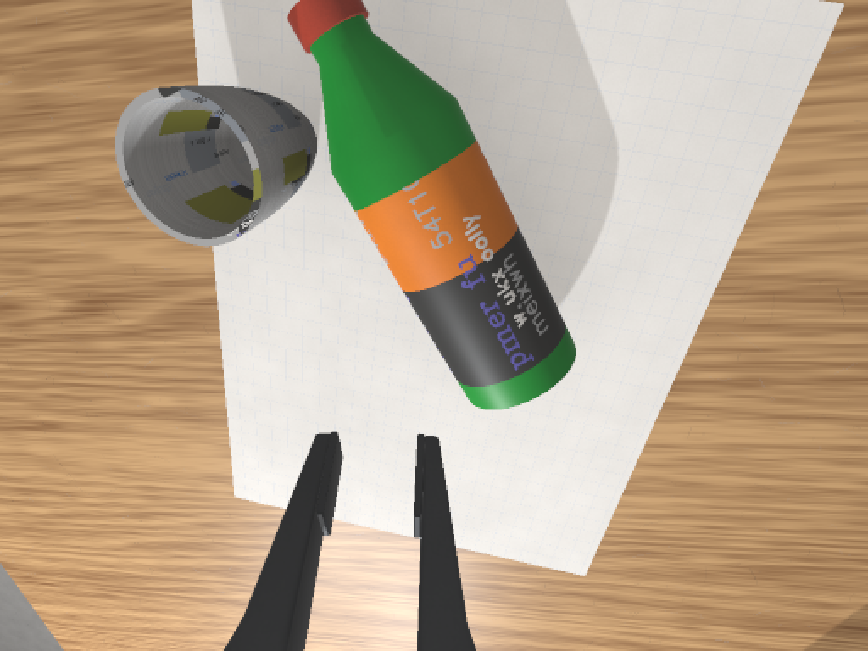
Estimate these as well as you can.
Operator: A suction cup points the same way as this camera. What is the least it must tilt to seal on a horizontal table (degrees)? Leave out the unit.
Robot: 29
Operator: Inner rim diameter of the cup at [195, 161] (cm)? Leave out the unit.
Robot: 5.1
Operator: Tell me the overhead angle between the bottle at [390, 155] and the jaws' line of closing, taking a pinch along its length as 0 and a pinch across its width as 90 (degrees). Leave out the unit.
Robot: 59
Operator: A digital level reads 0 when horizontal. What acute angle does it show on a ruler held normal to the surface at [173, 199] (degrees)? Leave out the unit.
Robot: 1
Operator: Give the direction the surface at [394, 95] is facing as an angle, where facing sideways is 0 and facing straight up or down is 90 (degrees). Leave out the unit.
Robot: 49
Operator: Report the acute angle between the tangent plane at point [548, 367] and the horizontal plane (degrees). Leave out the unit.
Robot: 39
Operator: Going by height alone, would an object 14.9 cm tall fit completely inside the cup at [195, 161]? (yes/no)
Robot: no
